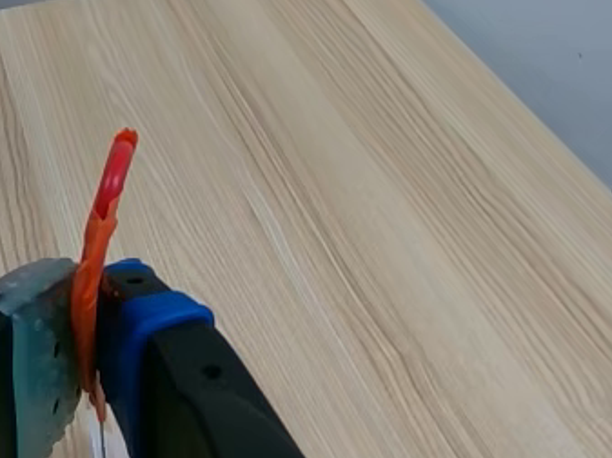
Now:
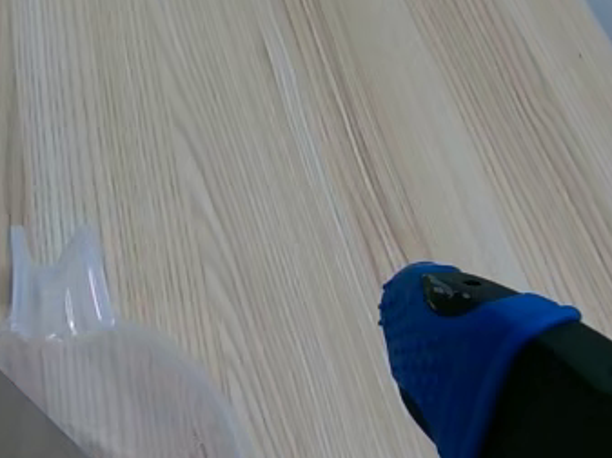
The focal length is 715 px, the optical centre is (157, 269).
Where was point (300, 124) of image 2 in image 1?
[291, 264]
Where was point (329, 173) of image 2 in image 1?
[322, 298]
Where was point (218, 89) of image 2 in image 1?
[222, 254]
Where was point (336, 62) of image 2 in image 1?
[311, 206]
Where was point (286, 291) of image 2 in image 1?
[306, 402]
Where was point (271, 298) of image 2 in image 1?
[295, 410]
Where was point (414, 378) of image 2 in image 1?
on the gripper
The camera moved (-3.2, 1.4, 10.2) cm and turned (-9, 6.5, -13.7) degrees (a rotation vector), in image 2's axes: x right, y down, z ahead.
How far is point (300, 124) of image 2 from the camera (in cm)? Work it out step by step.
Same point in image 1: (291, 264)
Lens distortion: small
Without the rotation = (291, 264) rotated by (9, -6.5, 13.7) degrees = (221, 175)
Shift in x = 221 - 300 = -79 px
Pixels from centre = 221 - 157 = 64 px
Depth = (focal length * move right - pixels from centre * move ahead) / shift = (715 * (-3.2) - 64 * 10.2) / (-79) = (-2288 - 652.8) / (-79) = -2940.8 / (-79) = 37.2 cm
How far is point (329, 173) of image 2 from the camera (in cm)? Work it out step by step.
Same point in image 1: (322, 298)
Lens distortion: small
Without the rotation = (322, 298) rotated by (9, -6.5, 13.7) degrees = (241, 215)
Shift in x = 241 - 329 = -88 px
Pixels from centre = 241 - 157 = 84 px
Depth = (focal length * move right - pixels from centre * move ahead) / shift = (715 * (-3.2) - 84 * 10.2) / (-88) = (-2288 - 856.8) / (-88) = -3144.8 / (-88) = 35.7 cm
